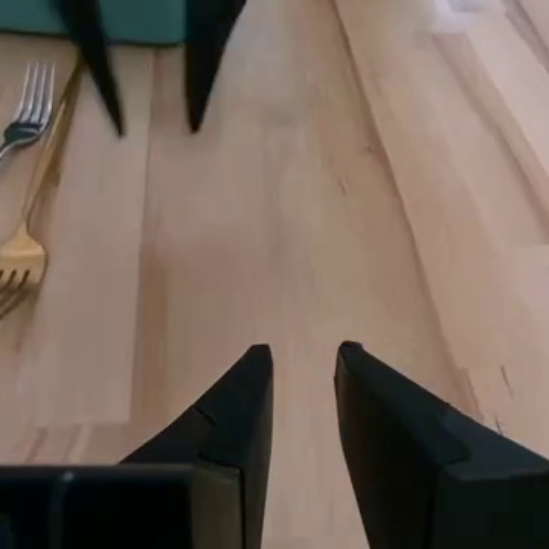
Across the image, toward the gold fork at (16, 267), which way does the teal bin at (154, 28) need to go? Left or right?
Left.

Which way in the image, up or down, should the robot move the teal bin at (154, 28) to put it at the gold fork at (16, 267)?
Down.

gripper goes 60cm forward, fingertips short of the teal bin at (154, 28)? (Y/N)
N.

